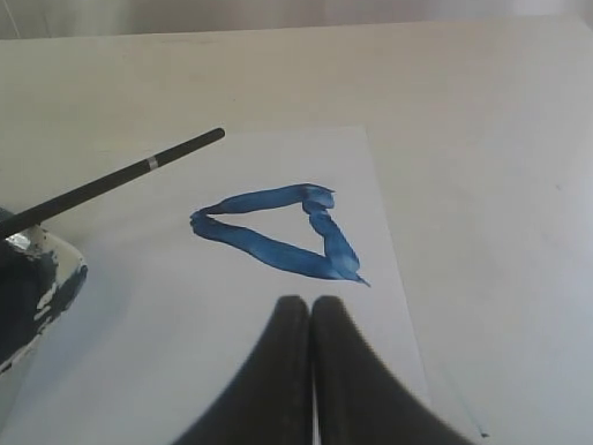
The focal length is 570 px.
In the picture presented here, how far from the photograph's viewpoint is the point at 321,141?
479 millimetres

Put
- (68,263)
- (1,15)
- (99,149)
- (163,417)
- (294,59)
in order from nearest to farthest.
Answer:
1. (163,417)
2. (68,263)
3. (99,149)
4. (294,59)
5. (1,15)

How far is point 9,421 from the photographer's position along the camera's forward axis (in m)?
0.295

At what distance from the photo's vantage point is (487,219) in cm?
38.5

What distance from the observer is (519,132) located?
0.468 metres

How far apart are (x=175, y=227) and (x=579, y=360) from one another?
26.2 centimetres

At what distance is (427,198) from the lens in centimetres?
40.8

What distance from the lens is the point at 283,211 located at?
407 millimetres

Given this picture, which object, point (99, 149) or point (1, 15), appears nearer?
point (99, 149)

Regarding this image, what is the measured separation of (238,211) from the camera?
0.411 m

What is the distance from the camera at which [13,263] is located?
37.3 centimetres

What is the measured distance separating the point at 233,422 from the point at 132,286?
302mm

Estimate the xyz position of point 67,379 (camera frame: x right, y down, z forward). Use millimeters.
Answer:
(-122, 84, 312)

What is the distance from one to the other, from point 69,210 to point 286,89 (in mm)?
242

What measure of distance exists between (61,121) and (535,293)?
44.0 centimetres

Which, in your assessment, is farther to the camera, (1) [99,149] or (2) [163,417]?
(1) [99,149]

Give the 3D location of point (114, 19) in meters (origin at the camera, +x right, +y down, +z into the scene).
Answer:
(-0.255, -0.286, 0.788)

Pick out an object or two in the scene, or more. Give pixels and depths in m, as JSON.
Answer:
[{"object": "paper", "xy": [162, 375], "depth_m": 0.310}, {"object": "blue triangle", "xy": [277, 239], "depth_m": 0.385}, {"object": "brush", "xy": [104, 186], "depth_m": 0.390}, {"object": "tray", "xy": [58, 271], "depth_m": 0.352}]
